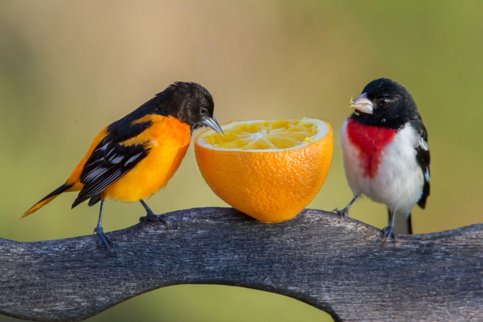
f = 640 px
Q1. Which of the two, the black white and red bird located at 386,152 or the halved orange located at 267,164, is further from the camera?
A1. It's the black white and red bird.

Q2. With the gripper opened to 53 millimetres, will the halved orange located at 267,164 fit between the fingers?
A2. no

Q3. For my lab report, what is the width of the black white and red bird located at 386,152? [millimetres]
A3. It's about 55 millimetres across.

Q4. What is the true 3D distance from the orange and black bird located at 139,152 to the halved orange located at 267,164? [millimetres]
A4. Roughly 93 millimetres.

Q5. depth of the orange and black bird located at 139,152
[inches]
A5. Depth: 15.7 inches.

